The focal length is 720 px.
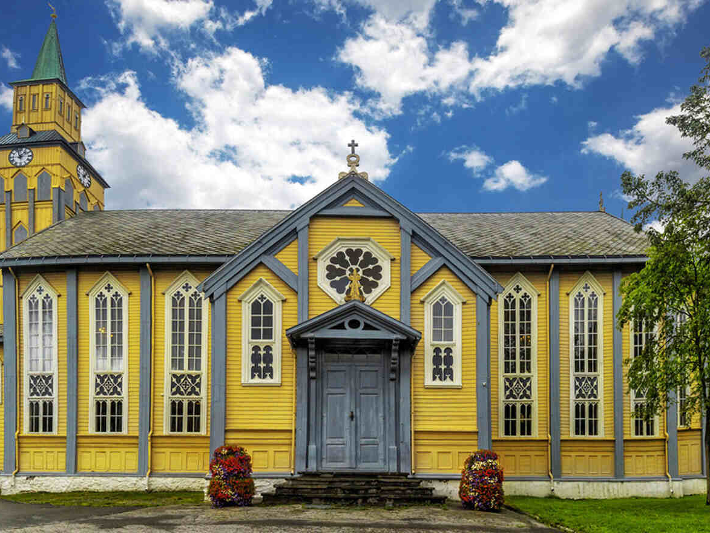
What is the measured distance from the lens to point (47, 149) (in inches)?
1256

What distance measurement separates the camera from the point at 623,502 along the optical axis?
19.4 metres

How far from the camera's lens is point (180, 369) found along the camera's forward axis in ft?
69.9

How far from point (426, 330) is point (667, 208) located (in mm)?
6271

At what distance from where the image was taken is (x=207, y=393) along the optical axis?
2114 centimetres

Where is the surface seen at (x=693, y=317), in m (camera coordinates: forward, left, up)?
(16.97, -7.85, -1.17)

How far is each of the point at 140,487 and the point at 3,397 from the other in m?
5.51

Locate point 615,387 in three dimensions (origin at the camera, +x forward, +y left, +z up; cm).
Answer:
(2145, -765, -357)

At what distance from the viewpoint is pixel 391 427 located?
17.8 m

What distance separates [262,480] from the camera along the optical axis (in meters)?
17.6

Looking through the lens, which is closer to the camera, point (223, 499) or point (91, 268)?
point (223, 499)

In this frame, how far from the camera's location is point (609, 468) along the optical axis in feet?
69.8

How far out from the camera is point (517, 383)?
71.3ft

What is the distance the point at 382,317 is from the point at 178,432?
308 inches

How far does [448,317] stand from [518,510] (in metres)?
4.87

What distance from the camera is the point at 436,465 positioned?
1786 cm

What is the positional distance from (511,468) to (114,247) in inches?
531

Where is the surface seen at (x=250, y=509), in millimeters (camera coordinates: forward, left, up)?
(15444, 2244, -5207)

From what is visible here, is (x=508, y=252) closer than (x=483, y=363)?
No

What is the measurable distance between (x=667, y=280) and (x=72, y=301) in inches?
642

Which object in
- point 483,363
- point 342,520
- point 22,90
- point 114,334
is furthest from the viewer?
point 22,90

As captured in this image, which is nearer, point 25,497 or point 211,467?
point 211,467

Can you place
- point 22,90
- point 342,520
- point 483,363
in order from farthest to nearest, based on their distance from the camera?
point 22,90
point 483,363
point 342,520
